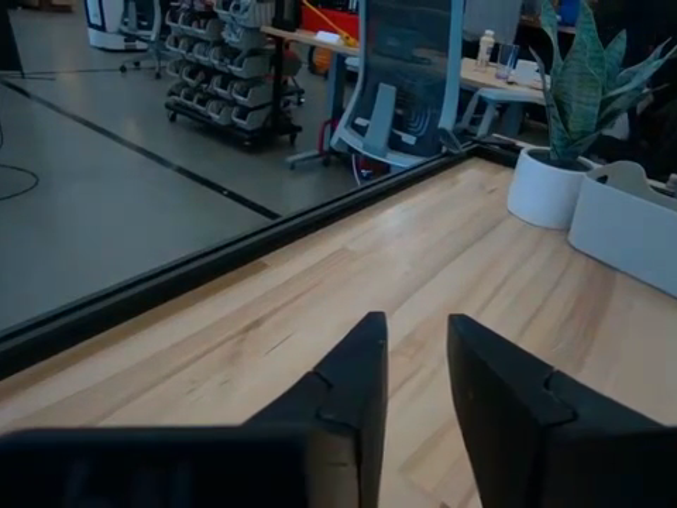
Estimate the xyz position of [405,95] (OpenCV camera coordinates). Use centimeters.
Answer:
(26.3, -61.8, 176.7)

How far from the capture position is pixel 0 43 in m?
4.005

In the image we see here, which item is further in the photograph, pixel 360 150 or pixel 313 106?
pixel 313 106

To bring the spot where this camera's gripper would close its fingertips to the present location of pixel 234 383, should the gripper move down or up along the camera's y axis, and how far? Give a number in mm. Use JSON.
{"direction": "down", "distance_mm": 62}

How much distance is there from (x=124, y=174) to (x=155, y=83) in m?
2.312

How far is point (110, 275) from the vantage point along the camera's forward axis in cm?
187.6

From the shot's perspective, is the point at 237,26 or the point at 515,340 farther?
the point at 237,26

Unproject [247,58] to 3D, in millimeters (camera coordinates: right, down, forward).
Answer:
(-586, -1273, 3036)

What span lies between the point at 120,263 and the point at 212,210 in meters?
0.612

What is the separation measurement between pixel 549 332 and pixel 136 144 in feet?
10.816

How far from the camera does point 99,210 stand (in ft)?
7.622

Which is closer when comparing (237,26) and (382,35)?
(382,35)

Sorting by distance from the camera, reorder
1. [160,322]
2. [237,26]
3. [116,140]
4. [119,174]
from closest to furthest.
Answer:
[160,322] < [119,174] < [237,26] < [116,140]

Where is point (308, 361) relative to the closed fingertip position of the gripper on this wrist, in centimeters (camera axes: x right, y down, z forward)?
(-4.0, 5.4, 20.9)

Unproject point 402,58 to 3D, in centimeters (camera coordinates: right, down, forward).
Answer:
(24.4, -73.7, 171.1)

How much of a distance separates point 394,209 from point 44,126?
3496 mm

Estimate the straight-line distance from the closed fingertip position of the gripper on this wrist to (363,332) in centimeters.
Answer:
2.0

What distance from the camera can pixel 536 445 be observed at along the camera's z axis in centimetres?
5.9

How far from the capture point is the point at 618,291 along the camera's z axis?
431 mm

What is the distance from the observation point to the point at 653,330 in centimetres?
37.7

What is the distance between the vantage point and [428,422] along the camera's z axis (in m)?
0.277

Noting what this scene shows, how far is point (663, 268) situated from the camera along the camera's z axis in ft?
1.413

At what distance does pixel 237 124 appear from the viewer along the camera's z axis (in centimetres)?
326.3

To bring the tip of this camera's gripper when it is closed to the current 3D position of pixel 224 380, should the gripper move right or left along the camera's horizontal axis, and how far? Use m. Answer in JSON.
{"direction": "left", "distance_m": 0.091}

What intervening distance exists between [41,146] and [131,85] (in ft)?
5.834

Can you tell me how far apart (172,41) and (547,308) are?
373.1 cm

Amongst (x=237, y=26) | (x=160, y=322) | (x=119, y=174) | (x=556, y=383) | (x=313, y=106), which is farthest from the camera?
(x=313, y=106)
